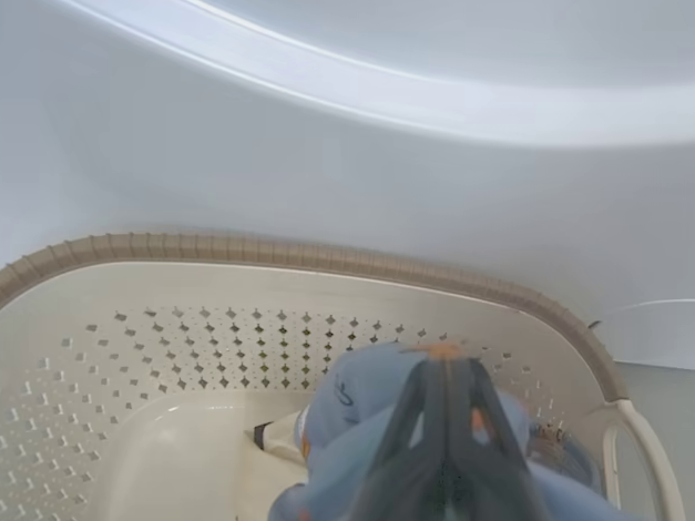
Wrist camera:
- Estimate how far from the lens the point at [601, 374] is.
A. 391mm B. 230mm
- B. 230mm
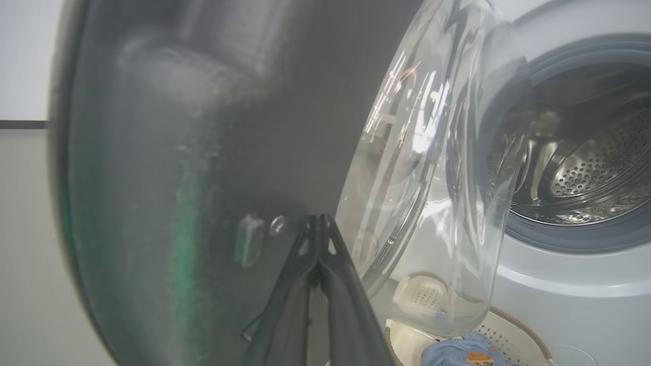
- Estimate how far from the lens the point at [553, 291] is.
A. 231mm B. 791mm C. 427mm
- C. 427mm
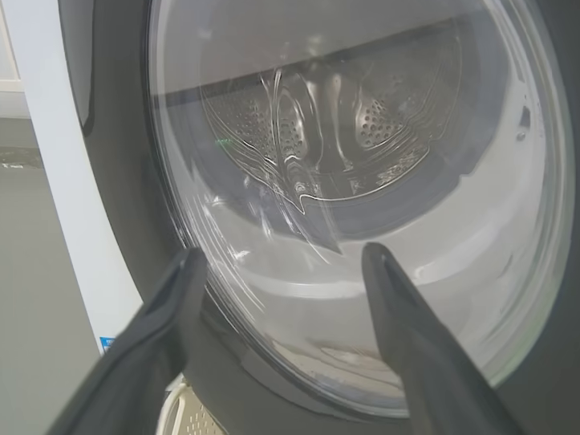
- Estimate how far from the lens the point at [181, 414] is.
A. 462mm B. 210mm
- A. 462mm
